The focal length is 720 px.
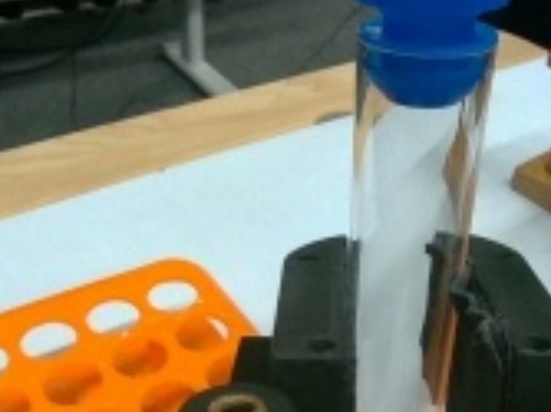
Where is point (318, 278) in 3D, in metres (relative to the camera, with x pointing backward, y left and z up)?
(-0.091, -0.006, -0.009)

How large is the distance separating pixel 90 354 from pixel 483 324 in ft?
0.60

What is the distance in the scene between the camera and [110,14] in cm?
225.6

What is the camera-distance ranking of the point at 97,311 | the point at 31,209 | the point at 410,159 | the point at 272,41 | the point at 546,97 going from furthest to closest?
the point at 272,41 > the point at 546,97 > the point at 31,209 > the point at 97,311 > the point at 410,159

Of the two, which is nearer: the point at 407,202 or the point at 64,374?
the point at 407,202

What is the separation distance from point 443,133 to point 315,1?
96.87 inches

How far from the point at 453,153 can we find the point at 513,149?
409 millimetres

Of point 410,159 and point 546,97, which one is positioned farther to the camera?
point 546,97

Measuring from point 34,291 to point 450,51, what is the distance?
0.984 feet

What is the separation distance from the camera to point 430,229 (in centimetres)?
7.0

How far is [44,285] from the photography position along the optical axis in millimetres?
333

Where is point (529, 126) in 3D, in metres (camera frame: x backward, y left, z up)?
(-0.479, -0.172, 0.053)

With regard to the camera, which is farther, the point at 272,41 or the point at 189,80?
the point at 272,41

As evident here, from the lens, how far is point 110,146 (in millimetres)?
475

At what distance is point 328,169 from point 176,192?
8.9 centimetres

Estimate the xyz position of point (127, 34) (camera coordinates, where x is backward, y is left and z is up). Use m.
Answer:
(-2.150, 0.420, 0.486)

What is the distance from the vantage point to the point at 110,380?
225mm

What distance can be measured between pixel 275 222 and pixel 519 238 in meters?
0.13

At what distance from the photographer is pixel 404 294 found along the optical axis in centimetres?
7.5

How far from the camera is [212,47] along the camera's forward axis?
6.837 feet

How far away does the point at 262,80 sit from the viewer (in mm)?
1935

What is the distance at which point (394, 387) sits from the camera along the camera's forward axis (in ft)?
0.28

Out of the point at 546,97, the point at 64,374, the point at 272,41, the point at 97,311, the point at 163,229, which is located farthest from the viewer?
the point at 272,41
